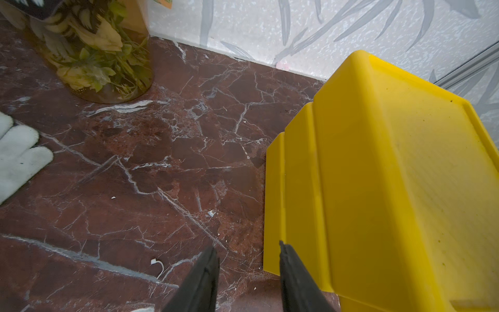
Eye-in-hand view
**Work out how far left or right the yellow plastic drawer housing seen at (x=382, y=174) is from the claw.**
93 millimeters to the right

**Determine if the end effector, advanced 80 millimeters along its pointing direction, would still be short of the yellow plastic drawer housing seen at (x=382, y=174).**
nope

